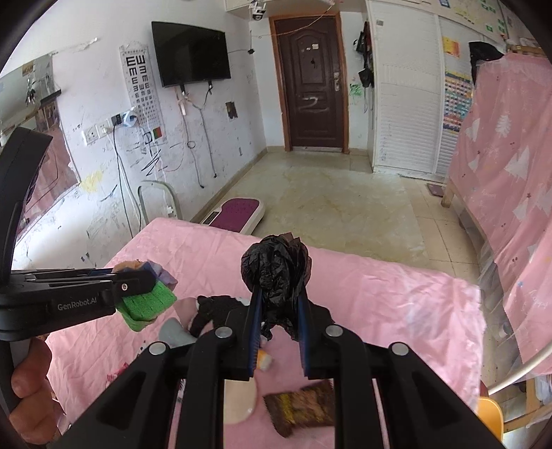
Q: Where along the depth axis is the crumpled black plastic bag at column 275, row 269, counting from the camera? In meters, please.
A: 0.11 m
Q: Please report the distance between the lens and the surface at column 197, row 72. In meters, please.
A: 1.33 m
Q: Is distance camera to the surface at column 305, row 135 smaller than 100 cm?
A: No
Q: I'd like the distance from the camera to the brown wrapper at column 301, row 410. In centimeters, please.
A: 12 cm
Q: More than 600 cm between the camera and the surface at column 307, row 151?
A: No
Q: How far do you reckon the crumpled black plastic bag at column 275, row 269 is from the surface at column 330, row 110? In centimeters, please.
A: 292 cm
